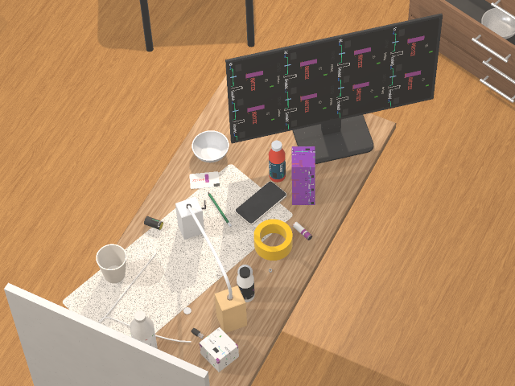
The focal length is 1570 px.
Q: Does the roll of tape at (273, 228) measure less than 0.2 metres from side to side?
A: Yes
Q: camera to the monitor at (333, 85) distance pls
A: Seen from the camera, the monitor at (333, 85) lies at a depth of 4.49 metres.
